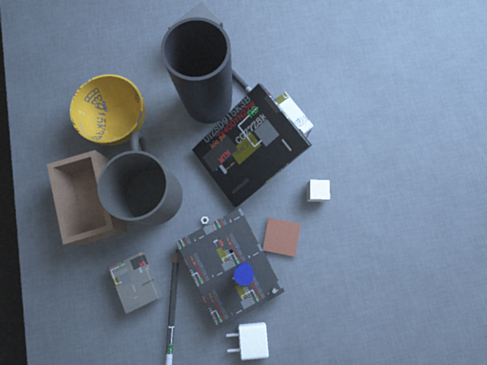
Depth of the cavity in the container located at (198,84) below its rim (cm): 13.5
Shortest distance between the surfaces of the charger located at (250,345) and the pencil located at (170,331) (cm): 7.0
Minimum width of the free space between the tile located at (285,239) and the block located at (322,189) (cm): 3.5
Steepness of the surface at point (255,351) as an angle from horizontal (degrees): 0
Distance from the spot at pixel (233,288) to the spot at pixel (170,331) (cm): 10.3
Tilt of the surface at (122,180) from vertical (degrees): 0
